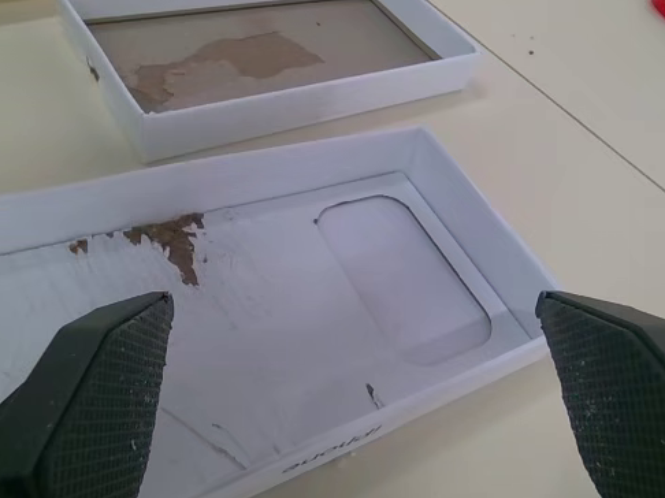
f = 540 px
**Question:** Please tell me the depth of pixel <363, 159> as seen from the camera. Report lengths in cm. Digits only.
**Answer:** 24.4

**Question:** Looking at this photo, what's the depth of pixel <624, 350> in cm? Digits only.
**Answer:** 7.6

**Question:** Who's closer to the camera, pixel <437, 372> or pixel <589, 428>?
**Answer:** pixel <589, 428>

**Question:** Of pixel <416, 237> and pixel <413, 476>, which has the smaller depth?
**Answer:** pixel <413, 476>

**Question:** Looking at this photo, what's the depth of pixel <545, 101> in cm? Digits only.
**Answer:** 34.2

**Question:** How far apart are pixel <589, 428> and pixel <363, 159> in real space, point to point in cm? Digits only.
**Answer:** 17.5

